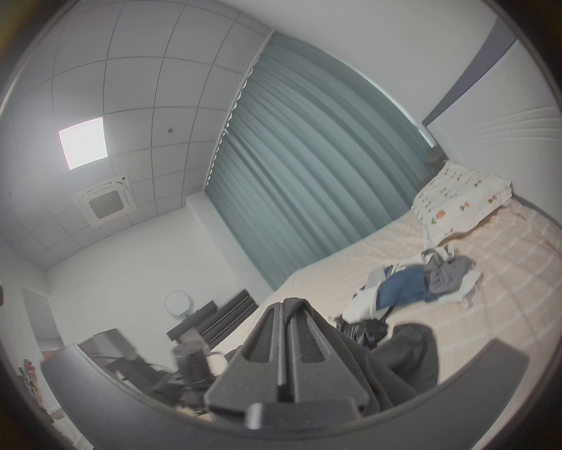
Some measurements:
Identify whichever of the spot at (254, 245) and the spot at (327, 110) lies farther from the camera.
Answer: I'd go with the spot at (254, 245).
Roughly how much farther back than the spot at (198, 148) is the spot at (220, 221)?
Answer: Depth difference is 0.98 m.
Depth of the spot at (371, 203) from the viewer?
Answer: I'd estimate 1.40 m.
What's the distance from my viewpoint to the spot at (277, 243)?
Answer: I'd estimate 2.48 m.
